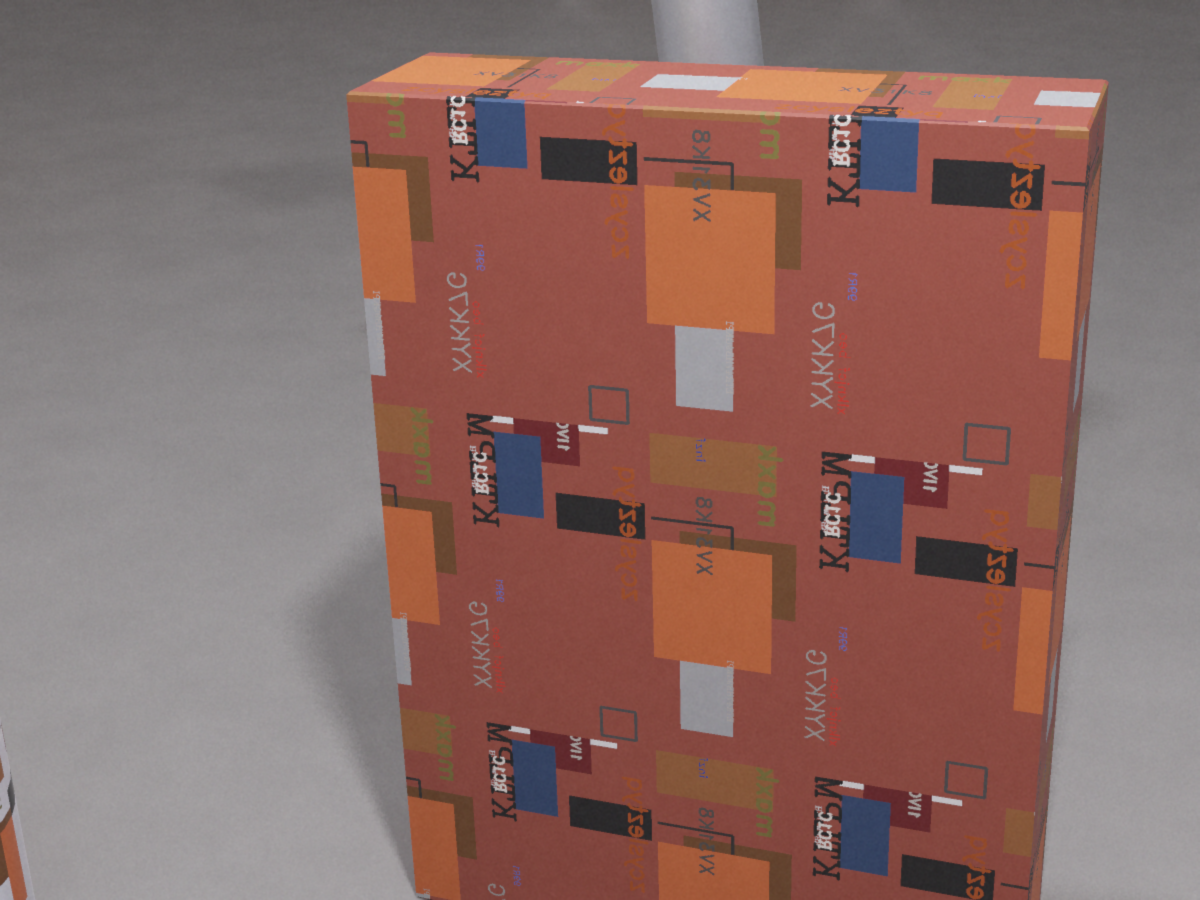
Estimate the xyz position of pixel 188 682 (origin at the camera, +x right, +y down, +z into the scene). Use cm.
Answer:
(-17.1, 9.7, 74.7)

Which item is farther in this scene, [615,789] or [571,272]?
[615,789]

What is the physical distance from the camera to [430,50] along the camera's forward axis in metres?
1.958

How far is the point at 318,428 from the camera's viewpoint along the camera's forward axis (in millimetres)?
993

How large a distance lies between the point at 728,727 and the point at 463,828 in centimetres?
10.6

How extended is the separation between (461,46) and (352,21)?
8.78 inches

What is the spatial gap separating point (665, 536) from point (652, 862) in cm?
11.7

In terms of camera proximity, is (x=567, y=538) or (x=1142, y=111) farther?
(x=1142, y=111)

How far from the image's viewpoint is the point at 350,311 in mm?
1172

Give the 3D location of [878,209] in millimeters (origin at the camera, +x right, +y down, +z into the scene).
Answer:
(72, -62, 464)

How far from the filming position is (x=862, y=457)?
0.493m

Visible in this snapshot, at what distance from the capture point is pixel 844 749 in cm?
53.2

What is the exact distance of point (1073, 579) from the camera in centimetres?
80.6

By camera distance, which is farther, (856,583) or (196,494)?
(196,494)

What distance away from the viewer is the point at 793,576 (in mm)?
515

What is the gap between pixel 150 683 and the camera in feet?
2.452

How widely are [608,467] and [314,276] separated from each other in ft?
2.489
